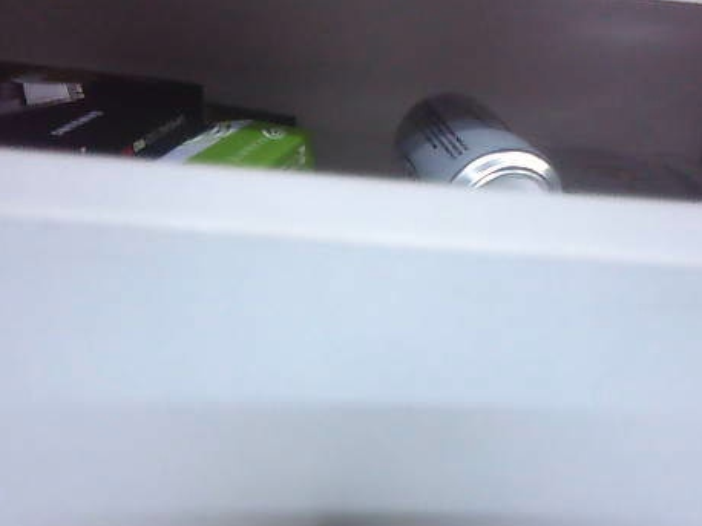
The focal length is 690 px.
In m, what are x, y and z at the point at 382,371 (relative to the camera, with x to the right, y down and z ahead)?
(0.004, 0.015, 0.092)

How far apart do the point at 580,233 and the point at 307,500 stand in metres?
0.054

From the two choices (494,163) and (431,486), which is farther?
(494,163)

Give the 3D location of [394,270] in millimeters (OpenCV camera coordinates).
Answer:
(5, 1, 87)

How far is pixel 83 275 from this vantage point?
0.088 m

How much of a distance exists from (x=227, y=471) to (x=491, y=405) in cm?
3.8

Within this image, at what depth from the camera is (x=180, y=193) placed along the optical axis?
0.087 metres

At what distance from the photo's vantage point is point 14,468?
99 millimetres

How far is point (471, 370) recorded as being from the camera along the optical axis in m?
0.092

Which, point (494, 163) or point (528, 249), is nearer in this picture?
point (528, 249)

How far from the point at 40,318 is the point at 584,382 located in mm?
71

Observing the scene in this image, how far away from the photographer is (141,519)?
4.03 inches

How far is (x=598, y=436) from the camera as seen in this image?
0.097 m

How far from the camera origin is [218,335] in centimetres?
9.1

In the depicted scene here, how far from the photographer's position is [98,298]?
0.089 metres

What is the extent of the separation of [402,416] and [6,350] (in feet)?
0.169

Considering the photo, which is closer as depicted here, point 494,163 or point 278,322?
point 278,322

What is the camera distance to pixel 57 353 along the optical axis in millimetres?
92

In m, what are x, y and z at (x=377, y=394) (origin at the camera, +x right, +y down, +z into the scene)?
(0.004, 0.018, 0.094)

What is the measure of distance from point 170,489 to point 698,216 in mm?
82
